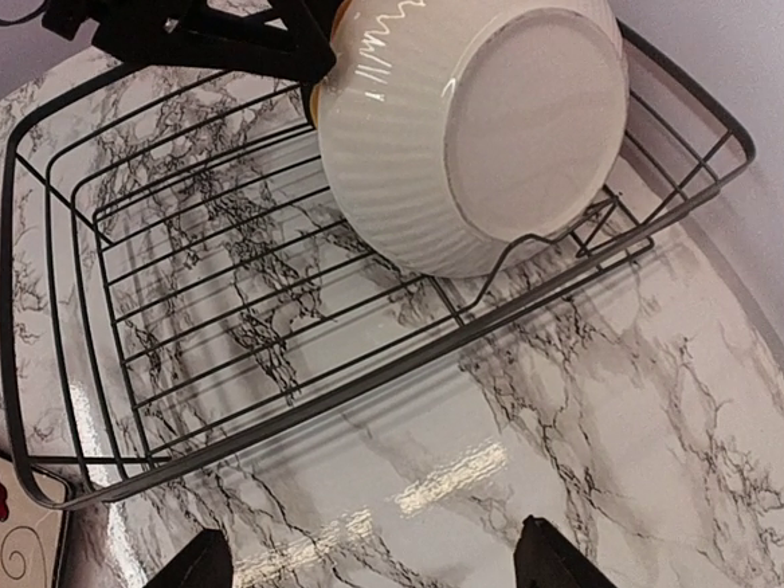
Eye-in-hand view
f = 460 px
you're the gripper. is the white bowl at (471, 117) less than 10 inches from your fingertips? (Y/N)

Y.

